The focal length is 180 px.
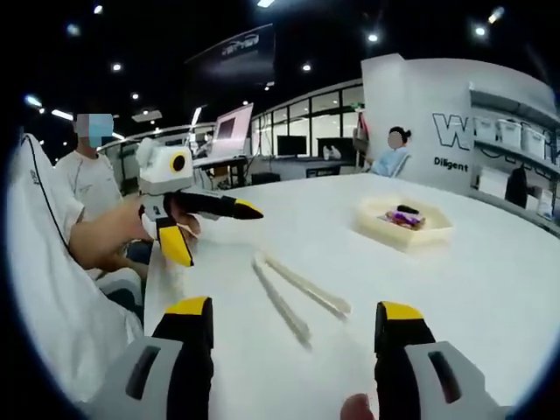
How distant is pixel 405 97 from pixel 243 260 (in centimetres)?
279.9

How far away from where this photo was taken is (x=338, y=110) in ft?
11.009

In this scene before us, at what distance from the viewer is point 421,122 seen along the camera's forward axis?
1714 millimetres

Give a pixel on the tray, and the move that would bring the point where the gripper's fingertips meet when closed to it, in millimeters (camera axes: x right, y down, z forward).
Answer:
(411, 238), offset (174, -24, 111)

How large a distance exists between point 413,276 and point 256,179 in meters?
2.474

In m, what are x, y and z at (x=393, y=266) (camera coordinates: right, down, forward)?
(0.134, 0.064, 0.209)

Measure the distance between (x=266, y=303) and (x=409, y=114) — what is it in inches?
107.46

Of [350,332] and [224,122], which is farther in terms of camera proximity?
[224,122]

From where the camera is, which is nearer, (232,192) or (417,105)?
(232,192)

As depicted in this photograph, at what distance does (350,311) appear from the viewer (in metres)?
0.148

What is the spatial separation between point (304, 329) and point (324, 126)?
433.8 cm

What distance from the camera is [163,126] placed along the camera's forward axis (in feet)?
12.831

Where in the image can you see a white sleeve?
(52, 262)

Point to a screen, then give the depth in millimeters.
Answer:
(227,131), 803 millimeters

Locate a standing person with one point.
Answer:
(87, 166)

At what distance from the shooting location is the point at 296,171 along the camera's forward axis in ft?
7.656

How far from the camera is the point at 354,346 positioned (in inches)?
4.45

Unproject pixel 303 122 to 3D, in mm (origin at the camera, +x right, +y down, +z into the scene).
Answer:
(311, -2433, 4236)

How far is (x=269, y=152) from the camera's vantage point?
197.38 inches

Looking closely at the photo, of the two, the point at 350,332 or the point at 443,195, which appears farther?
the point at 443,195

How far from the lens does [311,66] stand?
2693 mm
